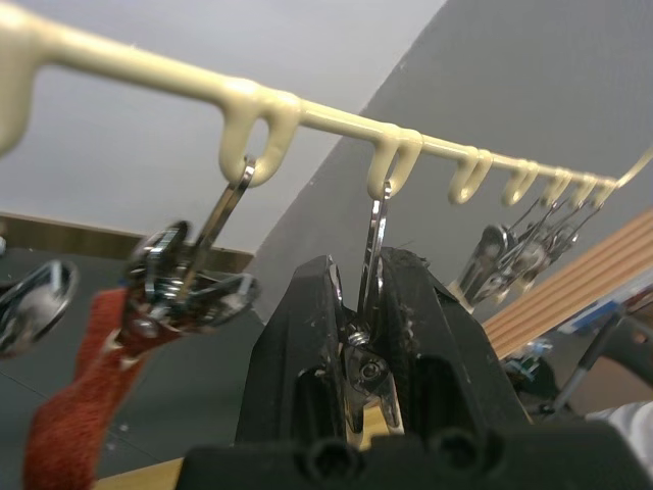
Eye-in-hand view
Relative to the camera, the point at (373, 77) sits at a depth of 88.6 centimeters.
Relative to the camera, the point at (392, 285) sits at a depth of 8.0 centimeters.
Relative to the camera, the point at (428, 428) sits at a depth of 6.5 centimeters.
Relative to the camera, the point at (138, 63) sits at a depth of 6.6 centimeters.
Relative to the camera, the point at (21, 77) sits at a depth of 6.3 centimeters.
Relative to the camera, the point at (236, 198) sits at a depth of 9.5 centimeters.
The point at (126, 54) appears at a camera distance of 6.5 centimeters.
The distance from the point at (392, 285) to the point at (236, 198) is 4.2 centimeters.
